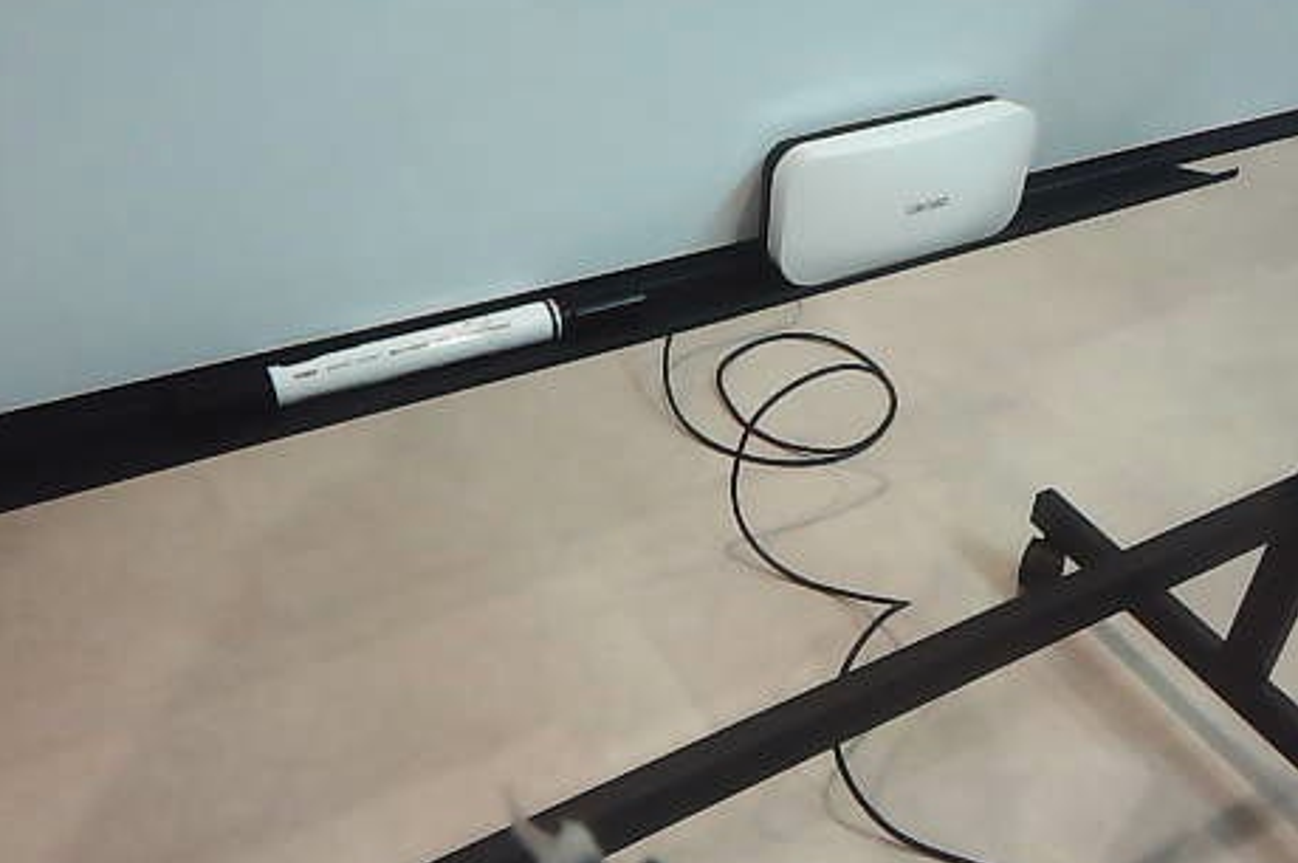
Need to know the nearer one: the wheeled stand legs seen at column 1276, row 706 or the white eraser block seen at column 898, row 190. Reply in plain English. The white eraser block.
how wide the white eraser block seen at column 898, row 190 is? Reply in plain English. I'd put it at 61 millimetres.
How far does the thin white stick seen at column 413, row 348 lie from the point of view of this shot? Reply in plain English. 470 millimetres.
